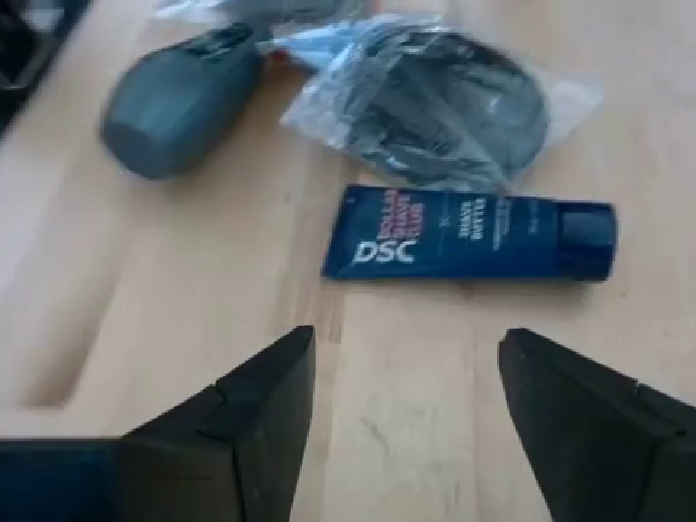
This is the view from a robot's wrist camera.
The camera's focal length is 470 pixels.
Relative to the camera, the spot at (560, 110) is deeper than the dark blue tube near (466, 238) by 57 mm.
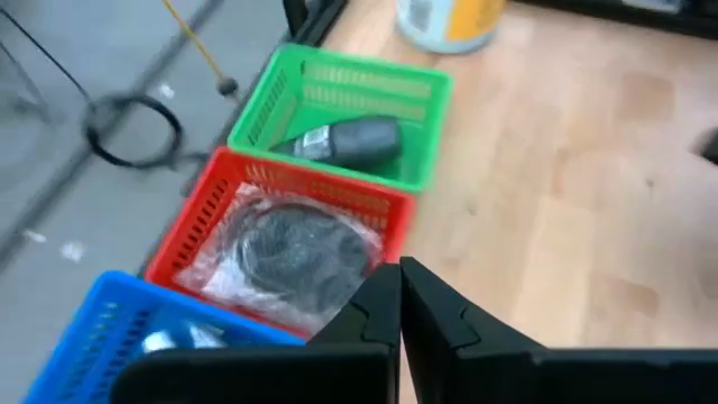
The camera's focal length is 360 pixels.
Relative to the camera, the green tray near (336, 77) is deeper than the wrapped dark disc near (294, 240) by 77 mm.
